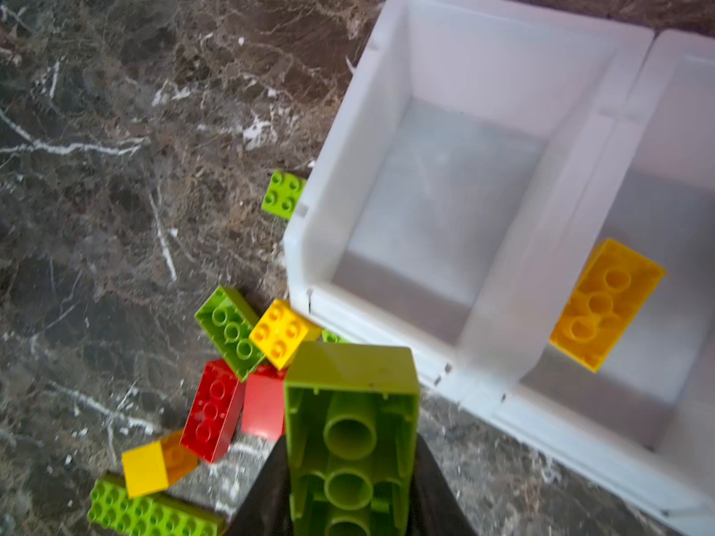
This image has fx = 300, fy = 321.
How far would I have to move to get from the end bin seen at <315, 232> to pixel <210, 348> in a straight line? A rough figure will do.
Roughly 15 cm.
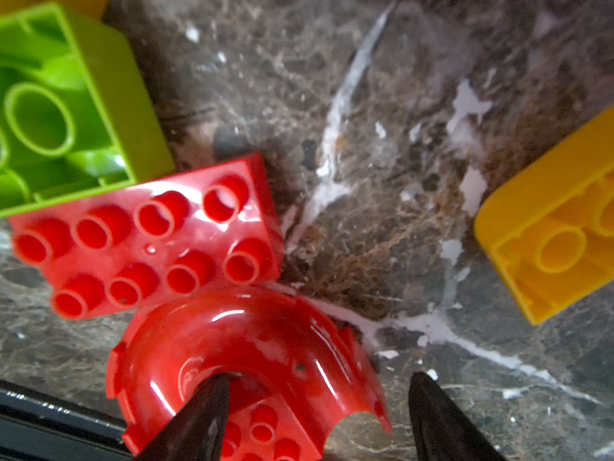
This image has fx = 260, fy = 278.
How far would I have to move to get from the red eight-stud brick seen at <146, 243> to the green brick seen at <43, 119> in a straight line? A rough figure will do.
Roughly 3 cm.
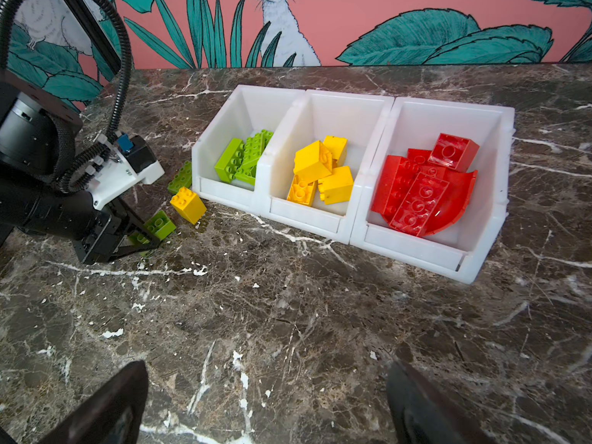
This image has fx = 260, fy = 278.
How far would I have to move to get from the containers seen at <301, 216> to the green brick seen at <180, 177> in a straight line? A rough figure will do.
Roughly 24 cm.
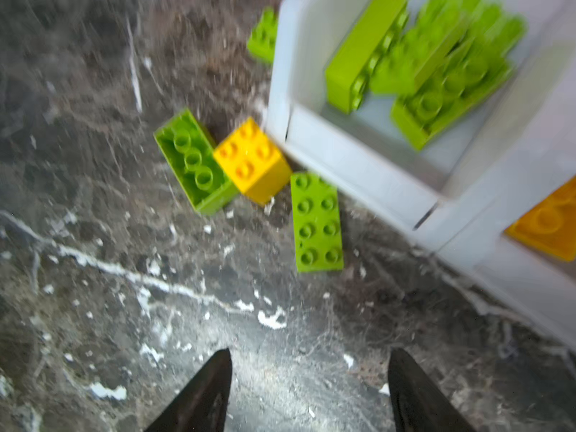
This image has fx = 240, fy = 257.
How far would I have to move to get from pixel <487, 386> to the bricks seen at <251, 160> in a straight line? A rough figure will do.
Roughly 19 cm.
